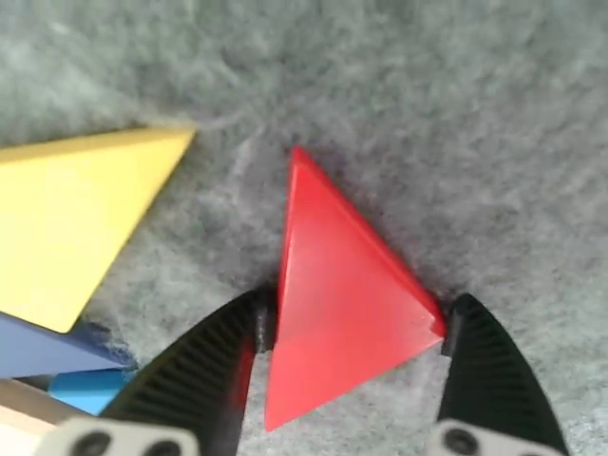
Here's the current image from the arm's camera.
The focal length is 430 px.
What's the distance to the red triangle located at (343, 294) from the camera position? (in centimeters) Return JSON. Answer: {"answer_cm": 11.3}
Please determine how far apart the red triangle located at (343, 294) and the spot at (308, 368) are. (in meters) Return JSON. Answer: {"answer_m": 0.030}
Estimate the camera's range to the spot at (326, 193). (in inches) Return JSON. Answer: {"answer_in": 4.0}
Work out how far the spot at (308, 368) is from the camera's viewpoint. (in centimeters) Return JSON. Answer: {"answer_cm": 12.8}
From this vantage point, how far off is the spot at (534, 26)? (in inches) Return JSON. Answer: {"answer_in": 3.3}
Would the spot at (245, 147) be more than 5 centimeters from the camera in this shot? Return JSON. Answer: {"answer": true}
